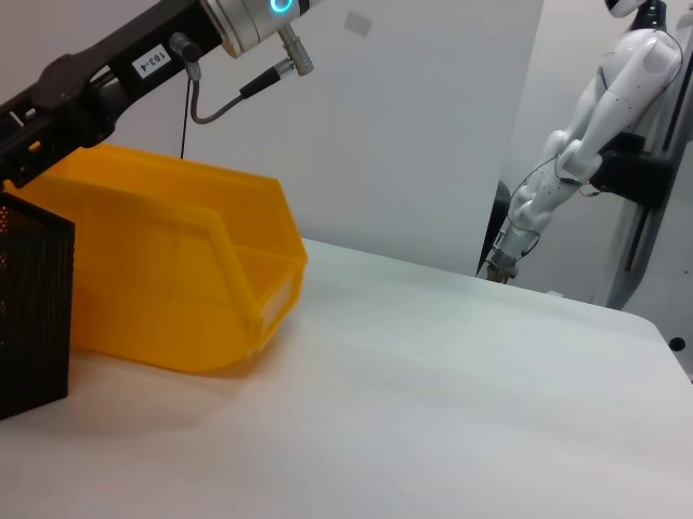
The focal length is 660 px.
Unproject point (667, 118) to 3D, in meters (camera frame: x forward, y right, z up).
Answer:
(1.815, 0.893, 0.393)

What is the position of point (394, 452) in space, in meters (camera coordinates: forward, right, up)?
(0.403, 0.034, -0.116)

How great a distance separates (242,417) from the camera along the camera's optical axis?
0.411m

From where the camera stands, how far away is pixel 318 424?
1.372 ft

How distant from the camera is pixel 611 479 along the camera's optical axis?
418mm

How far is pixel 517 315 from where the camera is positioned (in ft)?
2.230

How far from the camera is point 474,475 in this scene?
396mm

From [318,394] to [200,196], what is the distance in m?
0.191

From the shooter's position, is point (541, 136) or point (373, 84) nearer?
point (373, 84)

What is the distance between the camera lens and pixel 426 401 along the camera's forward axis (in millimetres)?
472

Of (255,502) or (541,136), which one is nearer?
(255,502)

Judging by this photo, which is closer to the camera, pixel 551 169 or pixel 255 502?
pixel 255 502

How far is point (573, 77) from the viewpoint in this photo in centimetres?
226.5

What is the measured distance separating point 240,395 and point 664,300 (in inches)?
68.90

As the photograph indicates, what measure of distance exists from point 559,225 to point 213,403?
2.151 meters

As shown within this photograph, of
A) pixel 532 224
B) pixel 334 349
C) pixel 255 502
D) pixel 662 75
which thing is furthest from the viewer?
pixel 532 224

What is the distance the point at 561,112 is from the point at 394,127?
1690 millimetres

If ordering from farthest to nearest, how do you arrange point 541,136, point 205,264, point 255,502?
point 541,136 > point 205,264 > point 255,502

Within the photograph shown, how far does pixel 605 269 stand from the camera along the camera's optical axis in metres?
2.088

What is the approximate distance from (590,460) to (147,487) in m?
0.279

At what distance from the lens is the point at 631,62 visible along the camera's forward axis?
5.611ft

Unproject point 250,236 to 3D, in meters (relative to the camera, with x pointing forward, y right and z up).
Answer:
(0.537, -0.072, 0.021)

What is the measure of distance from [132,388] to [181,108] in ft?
1.602
